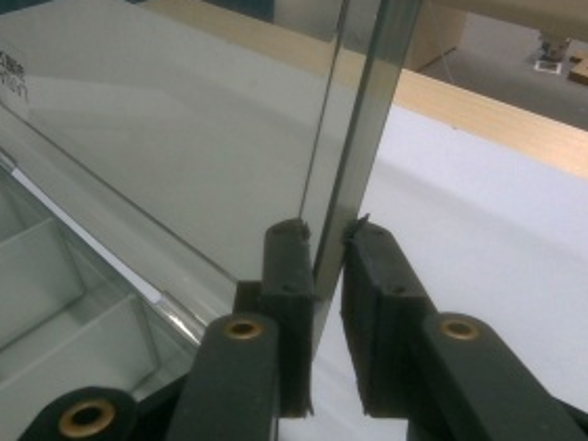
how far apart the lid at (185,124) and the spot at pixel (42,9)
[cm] The distance is about 9.0 cm.
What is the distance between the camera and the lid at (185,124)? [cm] I'd estimate 12.1 cm.
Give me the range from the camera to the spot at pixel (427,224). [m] 0.221 m, roughly.
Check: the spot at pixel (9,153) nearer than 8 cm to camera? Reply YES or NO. NO
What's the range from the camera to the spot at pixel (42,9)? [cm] About 16.2 cm.
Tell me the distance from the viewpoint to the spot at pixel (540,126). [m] I'd estimate 0.335 m.
